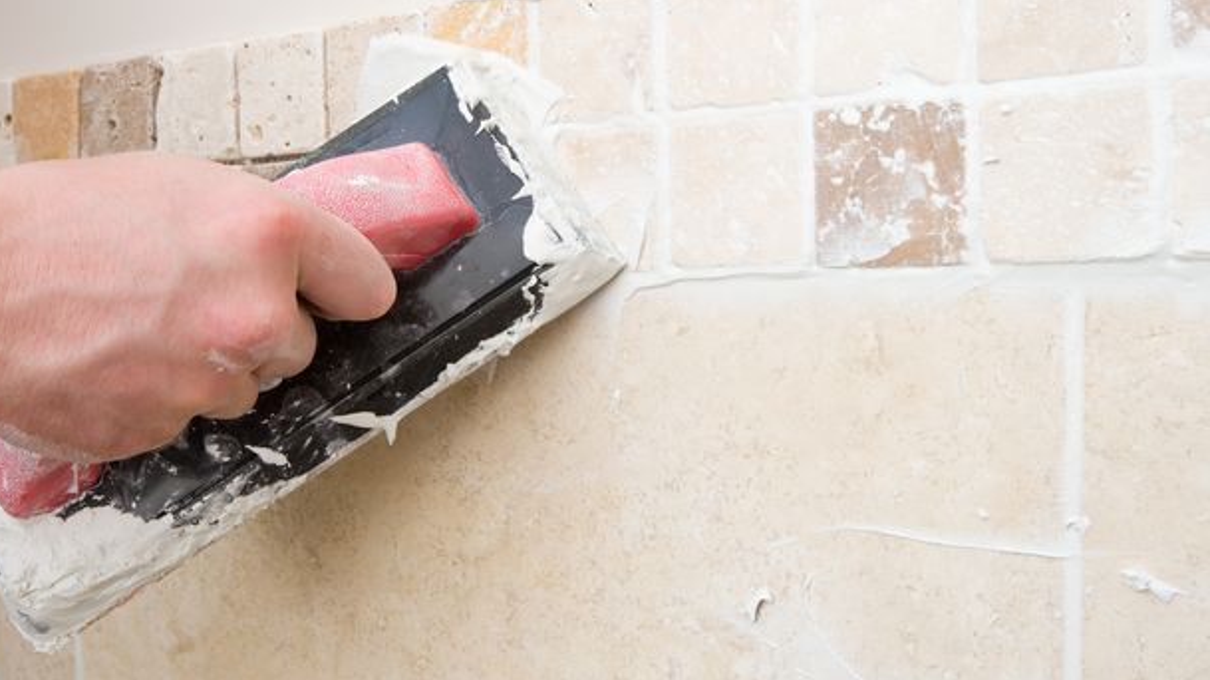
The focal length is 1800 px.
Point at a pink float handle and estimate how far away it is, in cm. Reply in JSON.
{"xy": [338, 187], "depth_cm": 53.0}
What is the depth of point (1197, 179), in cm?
46.1
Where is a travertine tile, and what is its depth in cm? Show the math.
Position in the image: (1069, 177)
Opposite edges: (982, 183), (1153, 170)
Size in the image = √((1153 − 982)² + (183 − 170)²) = 171 px
True size ≈ 4.5 cm
Depth = focal length × true size ÷ size in the image = 1800 × 4.5 ÷ 171 = 47.4 cm
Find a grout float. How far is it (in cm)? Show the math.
Position in the image: (146, 549)
Opposite edges: (8, 603), (557, 96)
Size in the image = √((557 − 8)² + (603 − 96)²) = 747 px
True size ≈ 23.1 cm
Depth = focal length × true size ÷ size in the image = 1800 × 23.1 ÷ 747 = 55.7 cm
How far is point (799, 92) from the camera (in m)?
0.517
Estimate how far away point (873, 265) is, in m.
0.508
